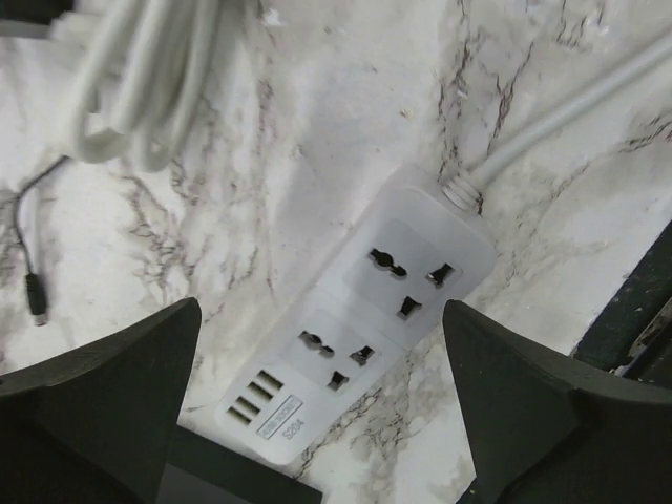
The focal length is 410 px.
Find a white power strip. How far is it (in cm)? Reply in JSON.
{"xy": [416, 252], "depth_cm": 14.8}
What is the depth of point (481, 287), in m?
0.186
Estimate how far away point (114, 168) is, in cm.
20.1
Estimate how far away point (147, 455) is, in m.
0.108
